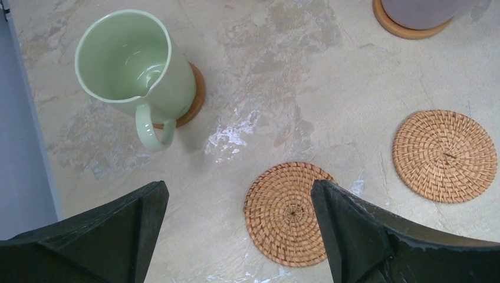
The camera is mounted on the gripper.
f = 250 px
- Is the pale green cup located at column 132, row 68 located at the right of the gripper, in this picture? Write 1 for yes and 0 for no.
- 0
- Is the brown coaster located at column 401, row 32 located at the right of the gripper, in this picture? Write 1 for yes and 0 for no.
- 1
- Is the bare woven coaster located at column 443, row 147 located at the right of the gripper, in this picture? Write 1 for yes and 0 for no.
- 1
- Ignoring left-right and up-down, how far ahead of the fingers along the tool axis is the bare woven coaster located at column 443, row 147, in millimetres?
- 90 millimetres
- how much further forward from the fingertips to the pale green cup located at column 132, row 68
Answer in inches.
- 6.5 inches
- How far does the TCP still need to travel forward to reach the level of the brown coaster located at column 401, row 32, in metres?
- 0.204 metres
